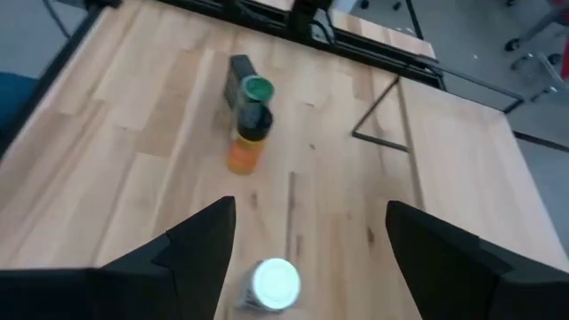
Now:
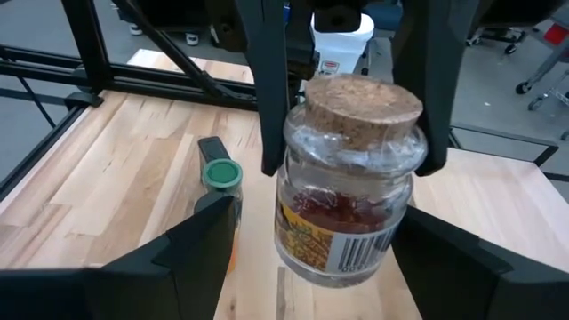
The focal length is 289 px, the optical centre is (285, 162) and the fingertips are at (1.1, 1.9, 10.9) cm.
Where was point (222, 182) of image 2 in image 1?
[259, 96]
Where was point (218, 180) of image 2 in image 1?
[255, 93]
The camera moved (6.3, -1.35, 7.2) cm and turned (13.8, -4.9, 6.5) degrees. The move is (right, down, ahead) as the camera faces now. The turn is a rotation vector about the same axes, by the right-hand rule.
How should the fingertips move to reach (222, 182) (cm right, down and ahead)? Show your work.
In image 1: (259, 96)
Lens distortion: small
With the camera's turn undone = (259, 96) rotated by (-13.8, 4.9, -6.5) degrees = (281, 169)
Shift in x = 281 - 222 = 59 px
Pixels from centre = 281 - 285 = -4 px
Depth = (focal length × move right - pixels from centre × move ahead) / shift = (289 × 6.3 - (-4) × 7.2) / 59 = (1820.7 - (-28.8)) / 59 = 1849.5 / 59 = 31.3 cm
Right of the camera = (x - centre x) × depth / focal length = (222 - 285) × 31.3 / 289 = -6.8 cm
Down from the camera = (y - centre y) × depth / focal length = (182 - 162) × 31.3 / 289 = 2.2 cm
Offset = (right, down, depth) - fingertips = (-6.8, 2.2, 31.3) - (1.1, 1.9, 10.9) = (-7.9, 0.3, 20.4) cm
Between the fingers? no
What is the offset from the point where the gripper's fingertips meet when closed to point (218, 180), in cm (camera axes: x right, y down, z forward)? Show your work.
In image 1: (255, 93)
Lens distortion: small
With the camera's turn undone = (255, 93) rotated by (-13.8, 4.9, -6.5) degrees = (277, 166)
Shift in x = 277 - 218 = 59 px
Pixels from centre = 277 - 285 = -8 px
Depth = (focal length × move right - pixels from centre × move ahead) / shift = (289 × 6.3 - (-8) × 7.2) / 59 = (1820.7 - (-57.6)) / 59 = 1878.3 / 59 = 31.8 cm
Right of the camera = (x - centre x) × depth / focal length = (218 - 285) × 31.8 / 289 = -7.4 cm
Down from the camera = (y - centre y) × depth / focal length = (180 - 162) × 31.8 / 289 = 2.0 cm
Offset = (right, down, depth) - fingertips = (-7.4, 2.0, 31.8) - (1.1, 1.9, 10.9) = (-8.5, 0.1, 20.9) cm
Between the fingers? no
